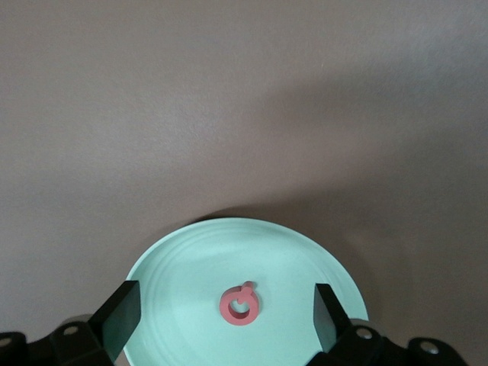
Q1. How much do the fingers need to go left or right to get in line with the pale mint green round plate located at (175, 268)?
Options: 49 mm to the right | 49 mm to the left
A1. 49 mm to the left

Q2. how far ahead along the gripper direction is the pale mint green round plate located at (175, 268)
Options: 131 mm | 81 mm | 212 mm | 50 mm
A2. 81 mm

